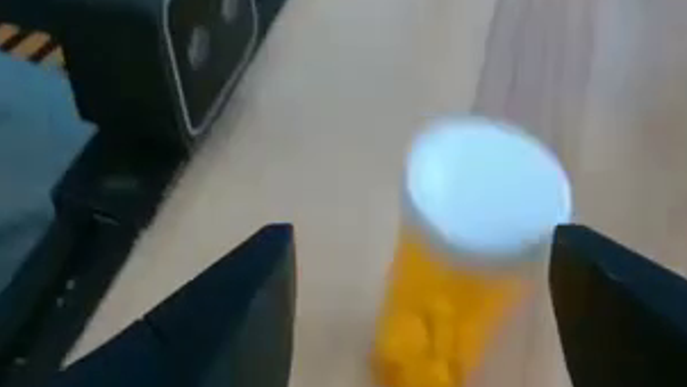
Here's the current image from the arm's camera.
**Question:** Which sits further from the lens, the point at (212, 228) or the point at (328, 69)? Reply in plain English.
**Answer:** Checking the point at (328, 69) against the point at (212, 228), the farther from the camera turns out to be the point at (328, 69).

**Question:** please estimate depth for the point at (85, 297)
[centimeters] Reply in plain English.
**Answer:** The point at (85, 297) appears at a camera distance of 16.4cm.

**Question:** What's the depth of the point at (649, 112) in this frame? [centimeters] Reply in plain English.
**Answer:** The camera sees the point at (649, 112) at a depth of 21.5cm.

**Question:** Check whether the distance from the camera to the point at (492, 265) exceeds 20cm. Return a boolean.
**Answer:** false

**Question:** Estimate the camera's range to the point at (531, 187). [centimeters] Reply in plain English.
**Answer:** Along the camera's viewing axis, the point at (531, 187) is 11.4cm out.

